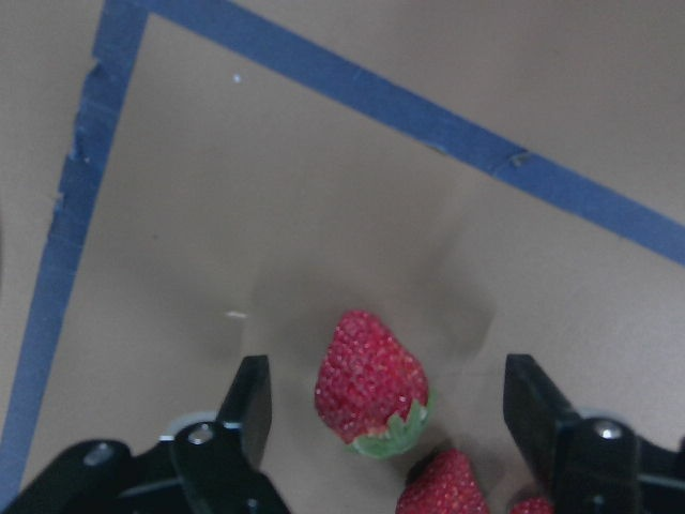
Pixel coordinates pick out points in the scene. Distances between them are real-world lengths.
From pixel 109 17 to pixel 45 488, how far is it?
0.099 meters

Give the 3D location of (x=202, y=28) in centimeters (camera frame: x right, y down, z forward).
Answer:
(-3.4, -5.2, 11.5)

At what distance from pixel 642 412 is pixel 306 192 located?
0.133 meters

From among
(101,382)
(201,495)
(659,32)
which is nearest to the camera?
(201,495)

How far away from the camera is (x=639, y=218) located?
0.135 metres

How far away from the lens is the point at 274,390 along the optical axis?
0.161 m

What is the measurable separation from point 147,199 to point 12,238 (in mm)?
41

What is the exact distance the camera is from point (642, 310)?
148mm

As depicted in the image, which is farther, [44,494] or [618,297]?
[618,297]

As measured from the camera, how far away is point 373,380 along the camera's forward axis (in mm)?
131

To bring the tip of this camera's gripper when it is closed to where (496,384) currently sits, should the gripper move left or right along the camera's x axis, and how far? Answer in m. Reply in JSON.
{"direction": "right", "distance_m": 0.035}

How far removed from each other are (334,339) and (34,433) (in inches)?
4.37

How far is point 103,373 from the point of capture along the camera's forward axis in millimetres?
157

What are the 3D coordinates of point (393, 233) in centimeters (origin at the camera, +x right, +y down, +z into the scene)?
(1.2, -0.6, 13.7)

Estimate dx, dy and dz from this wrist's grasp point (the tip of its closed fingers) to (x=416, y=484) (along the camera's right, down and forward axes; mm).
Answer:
(10, 37, 6)

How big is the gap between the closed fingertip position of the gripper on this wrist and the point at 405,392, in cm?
2.9

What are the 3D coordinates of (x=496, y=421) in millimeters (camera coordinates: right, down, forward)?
(48, 55, 166)

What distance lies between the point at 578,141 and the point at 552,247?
29 millimetres

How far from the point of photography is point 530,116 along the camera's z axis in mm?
123

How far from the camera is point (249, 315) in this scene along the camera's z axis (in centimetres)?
14.8

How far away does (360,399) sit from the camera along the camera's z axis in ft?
0.425

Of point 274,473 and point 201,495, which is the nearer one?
point 201,495

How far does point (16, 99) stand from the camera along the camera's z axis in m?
0.121

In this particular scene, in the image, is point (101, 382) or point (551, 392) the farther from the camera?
point (101, 382)

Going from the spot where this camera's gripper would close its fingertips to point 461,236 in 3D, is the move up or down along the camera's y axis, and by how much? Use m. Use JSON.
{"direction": "up", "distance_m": 0.044}

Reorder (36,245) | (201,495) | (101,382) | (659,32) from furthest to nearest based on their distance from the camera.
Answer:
(101,382)
(36,245)
(659,32)
(201,495)

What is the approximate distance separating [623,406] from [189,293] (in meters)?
0.143
